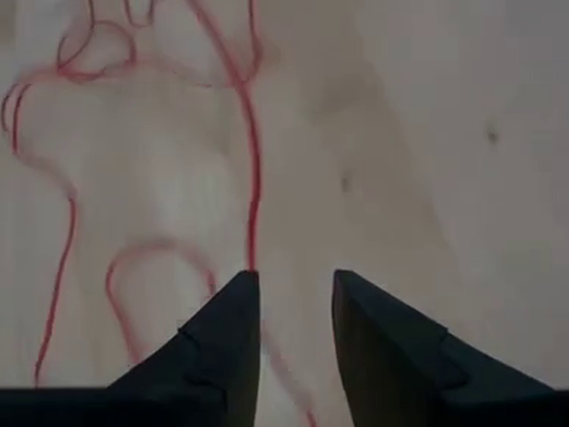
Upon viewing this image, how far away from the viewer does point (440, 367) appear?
64 millimetres

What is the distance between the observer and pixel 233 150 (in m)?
0.25

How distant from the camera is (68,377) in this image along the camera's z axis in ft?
0.72

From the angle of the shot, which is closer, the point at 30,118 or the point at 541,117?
the point at 541,117

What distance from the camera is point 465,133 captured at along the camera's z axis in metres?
0.23

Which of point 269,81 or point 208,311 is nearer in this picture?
point 208,311

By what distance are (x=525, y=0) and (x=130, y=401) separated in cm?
28.8

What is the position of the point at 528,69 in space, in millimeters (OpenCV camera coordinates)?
(119, -70, 240)

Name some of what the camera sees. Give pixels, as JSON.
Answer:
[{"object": "wire", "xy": [255, 165]}]

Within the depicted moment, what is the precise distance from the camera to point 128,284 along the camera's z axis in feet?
0.77

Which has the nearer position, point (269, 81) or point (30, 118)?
point (269, 81)

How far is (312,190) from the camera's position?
0.773 feet

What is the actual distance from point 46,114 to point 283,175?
0.526ft

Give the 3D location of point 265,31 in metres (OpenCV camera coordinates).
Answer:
(-0.012, -0.107, 0.280)

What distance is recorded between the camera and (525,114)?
0.760ft

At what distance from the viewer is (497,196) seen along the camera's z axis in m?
0.22

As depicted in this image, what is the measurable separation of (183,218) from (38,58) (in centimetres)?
16.8

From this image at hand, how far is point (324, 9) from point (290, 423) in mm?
221
